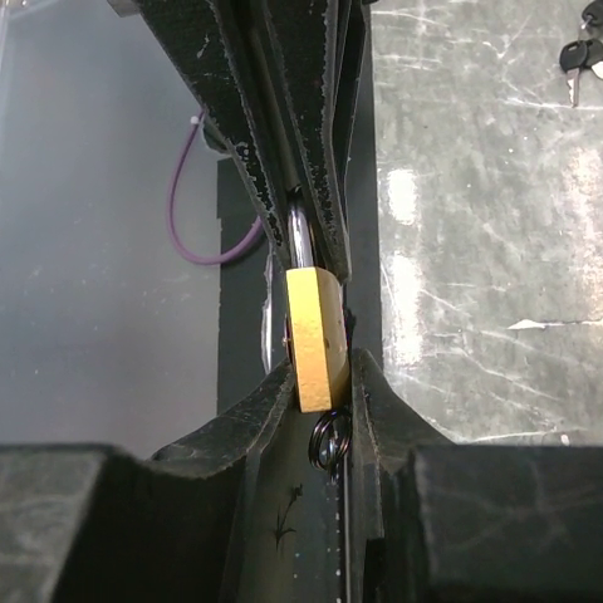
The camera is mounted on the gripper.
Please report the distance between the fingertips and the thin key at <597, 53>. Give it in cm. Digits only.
39.4

